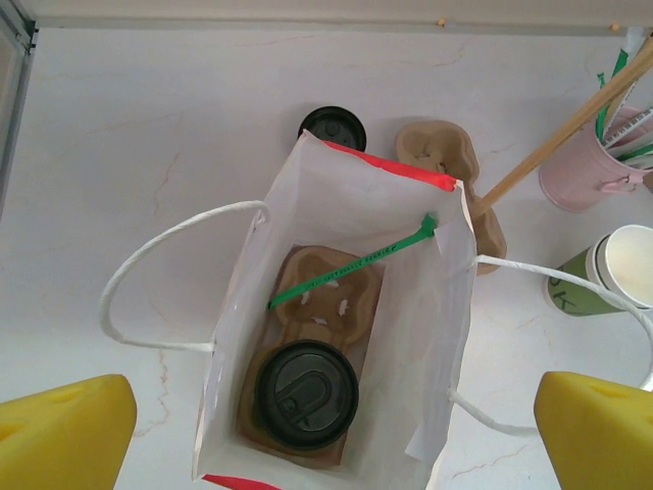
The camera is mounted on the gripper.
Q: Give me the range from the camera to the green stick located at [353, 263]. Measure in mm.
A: 370
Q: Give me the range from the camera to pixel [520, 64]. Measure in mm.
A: 656
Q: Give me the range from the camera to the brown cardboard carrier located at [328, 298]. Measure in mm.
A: 486
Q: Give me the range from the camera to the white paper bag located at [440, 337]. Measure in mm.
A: 257
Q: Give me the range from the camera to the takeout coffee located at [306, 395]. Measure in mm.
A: 324
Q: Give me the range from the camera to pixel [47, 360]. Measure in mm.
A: 435
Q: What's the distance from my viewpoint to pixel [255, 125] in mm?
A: 564
